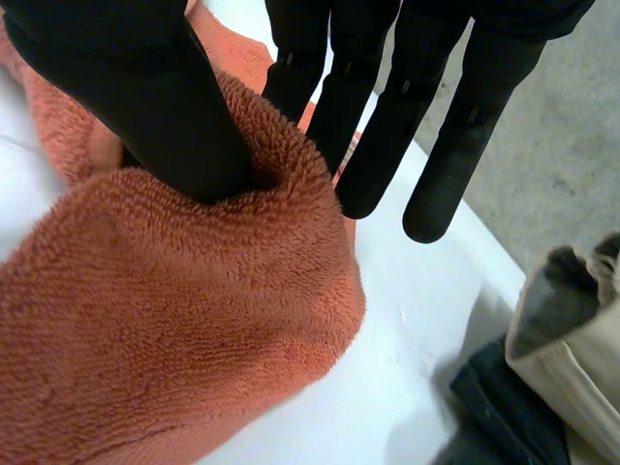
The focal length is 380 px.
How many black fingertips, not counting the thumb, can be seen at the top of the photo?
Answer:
There are four black fingers besides the thumb.
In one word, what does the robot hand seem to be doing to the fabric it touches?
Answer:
Grasping
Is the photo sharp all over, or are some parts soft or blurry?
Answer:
Some parts are blurry.
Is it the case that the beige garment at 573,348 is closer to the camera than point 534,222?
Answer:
yes
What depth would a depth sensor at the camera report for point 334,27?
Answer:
12.6 centimetres
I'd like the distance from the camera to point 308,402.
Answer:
16.3 centimetres
